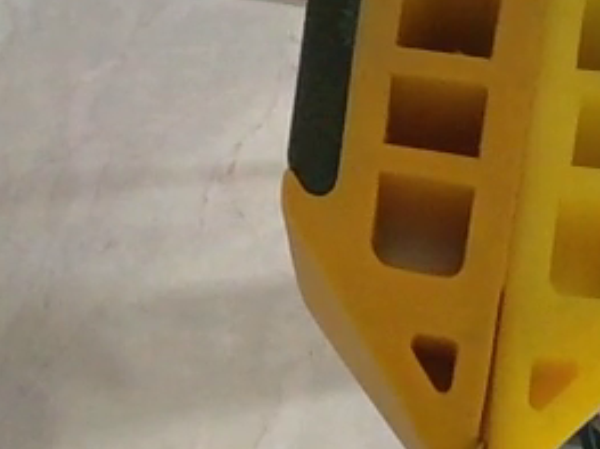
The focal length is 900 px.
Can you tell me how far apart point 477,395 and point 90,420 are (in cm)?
37.8

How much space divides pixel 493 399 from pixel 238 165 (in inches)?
18.80

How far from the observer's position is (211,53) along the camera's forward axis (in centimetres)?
64.2

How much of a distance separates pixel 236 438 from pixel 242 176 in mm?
181

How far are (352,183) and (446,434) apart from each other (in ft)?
0.09

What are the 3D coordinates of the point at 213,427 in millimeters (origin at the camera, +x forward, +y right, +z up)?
(443, -42, -100)

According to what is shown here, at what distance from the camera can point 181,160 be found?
56.7 cm

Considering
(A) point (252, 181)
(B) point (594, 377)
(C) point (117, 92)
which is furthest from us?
(C) point (117, 92)

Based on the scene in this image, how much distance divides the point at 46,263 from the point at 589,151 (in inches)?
17.55

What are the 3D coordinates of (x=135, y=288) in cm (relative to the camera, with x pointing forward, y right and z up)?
(50.0, -9.1, -3.5)

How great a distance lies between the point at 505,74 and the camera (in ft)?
0.31

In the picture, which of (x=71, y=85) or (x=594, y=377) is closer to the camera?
(x=594, y=377)

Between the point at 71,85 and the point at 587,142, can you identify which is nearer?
the point at 587,142

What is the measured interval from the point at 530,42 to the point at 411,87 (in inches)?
0.54

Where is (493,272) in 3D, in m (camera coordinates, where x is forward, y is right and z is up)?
(0.095, 0.021, -0.005)

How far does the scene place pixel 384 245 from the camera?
10.1 centimetres

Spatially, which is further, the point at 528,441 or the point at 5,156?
the point at 5,156

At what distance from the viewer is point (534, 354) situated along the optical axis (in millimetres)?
94

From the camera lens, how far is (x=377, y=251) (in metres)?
0.10

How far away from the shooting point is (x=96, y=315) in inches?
19.12

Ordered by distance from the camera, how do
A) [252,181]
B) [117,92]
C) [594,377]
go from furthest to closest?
1. [117,92]
2. [252,181]
3. [594,377]

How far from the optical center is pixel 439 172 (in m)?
0.10

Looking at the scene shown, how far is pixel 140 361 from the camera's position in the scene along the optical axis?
46.7 centimetres
